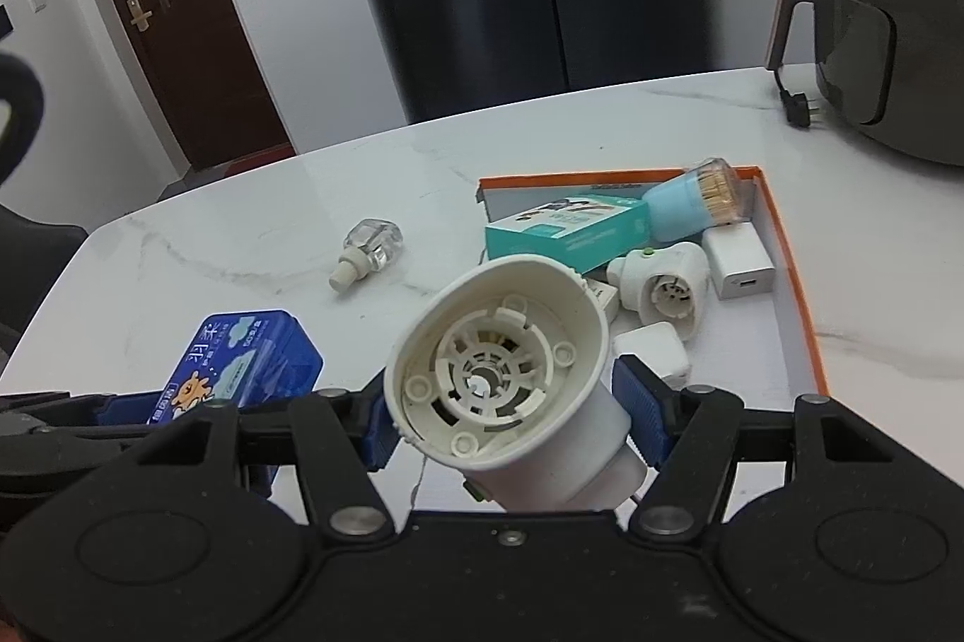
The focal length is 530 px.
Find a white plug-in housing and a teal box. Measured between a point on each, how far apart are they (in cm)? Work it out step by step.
White plug-in housing: at (659, 283), depth ≈ 31.4 cm
Teal box: at (581, 232), depth ≈ 32.2 cm
Offset in the image plane ≈ 5.7 cm
Depth offset = 32.2 - 31.4 = 0.8 cm
Straight-line distance = √(offset in the image plane² + depth offset²) = √(5.7² + 0.8²) = 5.8 cm
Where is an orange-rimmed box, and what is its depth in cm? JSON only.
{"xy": [754, 346], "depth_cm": 30.9}
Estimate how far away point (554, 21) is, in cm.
127.5
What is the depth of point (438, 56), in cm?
131.4
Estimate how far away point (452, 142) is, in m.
0.585
